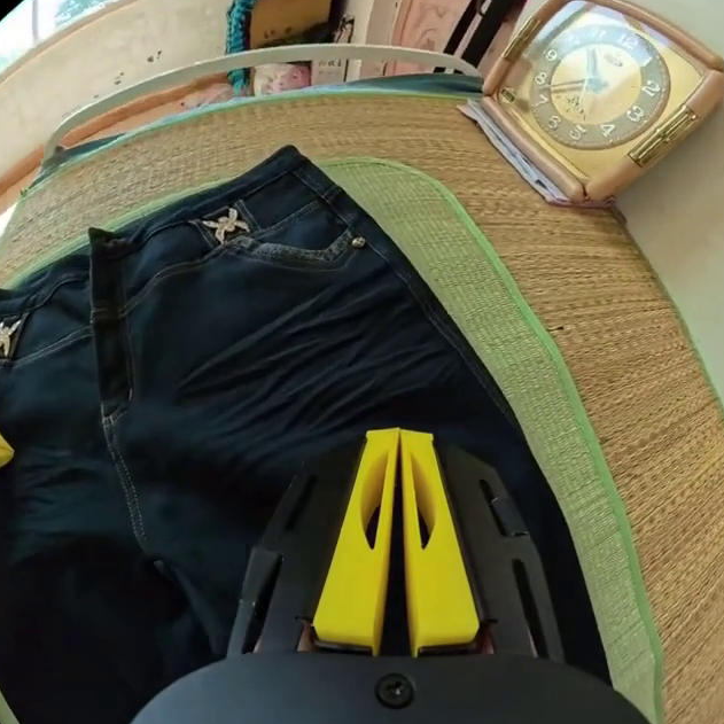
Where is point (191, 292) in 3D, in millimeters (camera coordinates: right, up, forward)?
(-123, 55, 217)

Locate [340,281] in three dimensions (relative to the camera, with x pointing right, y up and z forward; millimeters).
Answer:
(-16, 58, 230)

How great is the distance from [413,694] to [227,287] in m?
0.241

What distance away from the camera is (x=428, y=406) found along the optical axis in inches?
7.60

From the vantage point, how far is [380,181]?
30.3cm

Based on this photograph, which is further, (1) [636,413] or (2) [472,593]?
(1) [636,413]

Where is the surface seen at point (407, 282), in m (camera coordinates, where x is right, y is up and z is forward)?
(0.032, 0.059, 0.233)

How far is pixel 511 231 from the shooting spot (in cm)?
29.2

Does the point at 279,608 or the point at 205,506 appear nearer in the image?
the point at 279,608

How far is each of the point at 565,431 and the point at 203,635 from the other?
27.3 centimetres

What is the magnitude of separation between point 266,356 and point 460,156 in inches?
13.38

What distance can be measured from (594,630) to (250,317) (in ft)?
1.089

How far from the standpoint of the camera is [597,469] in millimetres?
187

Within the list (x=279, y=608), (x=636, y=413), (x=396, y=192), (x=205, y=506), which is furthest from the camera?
(x=396, y=192)

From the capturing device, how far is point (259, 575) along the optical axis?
0.060 meters

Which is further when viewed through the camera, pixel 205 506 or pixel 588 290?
pixel 588 290

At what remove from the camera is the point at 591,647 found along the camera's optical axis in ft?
0.402

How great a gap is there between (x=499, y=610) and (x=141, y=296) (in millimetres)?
273

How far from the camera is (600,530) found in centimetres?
16.6

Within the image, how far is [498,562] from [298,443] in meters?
0.138

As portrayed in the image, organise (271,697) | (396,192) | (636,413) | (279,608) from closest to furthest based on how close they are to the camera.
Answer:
(271,697) → (279,608) → (636,413) → (396,192)

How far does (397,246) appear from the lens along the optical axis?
250 mm

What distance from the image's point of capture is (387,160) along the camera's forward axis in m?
0.325
